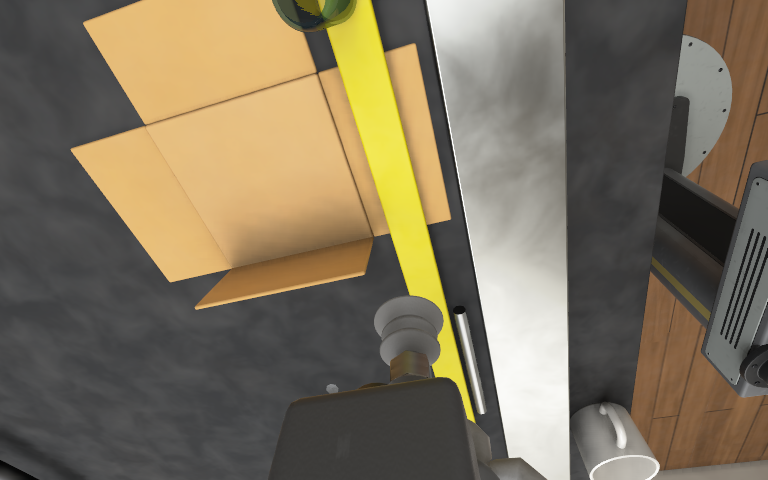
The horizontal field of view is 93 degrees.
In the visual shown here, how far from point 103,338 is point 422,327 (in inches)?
16.06

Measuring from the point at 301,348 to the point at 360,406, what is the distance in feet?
1.13

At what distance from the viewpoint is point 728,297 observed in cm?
47.2

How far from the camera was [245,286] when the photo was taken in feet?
0.91

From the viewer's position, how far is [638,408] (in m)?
1.95

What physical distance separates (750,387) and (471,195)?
50.8 centimetres

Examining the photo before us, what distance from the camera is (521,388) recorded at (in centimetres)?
41.1

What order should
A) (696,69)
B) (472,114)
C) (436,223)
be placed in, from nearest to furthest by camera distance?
(472,114) < (436,223) < (696,69)

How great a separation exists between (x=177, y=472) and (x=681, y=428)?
256.8 centimetres

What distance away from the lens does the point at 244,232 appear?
30.2 cm

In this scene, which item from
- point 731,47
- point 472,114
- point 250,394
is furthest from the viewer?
point 731,47

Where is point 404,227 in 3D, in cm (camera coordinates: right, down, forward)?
(1.6, -1.0, 29.0)

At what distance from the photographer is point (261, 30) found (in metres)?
0.23

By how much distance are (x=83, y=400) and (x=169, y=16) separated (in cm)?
45.8

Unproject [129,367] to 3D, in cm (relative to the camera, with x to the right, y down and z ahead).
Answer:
(-28.2, 14.1, 40.6)

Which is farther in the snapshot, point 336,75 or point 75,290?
point 75,290

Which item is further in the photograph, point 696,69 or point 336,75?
point 696,69

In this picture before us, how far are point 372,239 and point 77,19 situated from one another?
0.24 metres

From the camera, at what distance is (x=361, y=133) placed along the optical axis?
0.822 feet

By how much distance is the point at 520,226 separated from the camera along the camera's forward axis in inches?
11.76

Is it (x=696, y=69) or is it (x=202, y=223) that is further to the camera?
(x=696, y=69)

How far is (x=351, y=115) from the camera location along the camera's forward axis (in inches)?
9.89

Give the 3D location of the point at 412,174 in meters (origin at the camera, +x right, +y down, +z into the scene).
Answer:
(0.021, -0.047, 0.266)
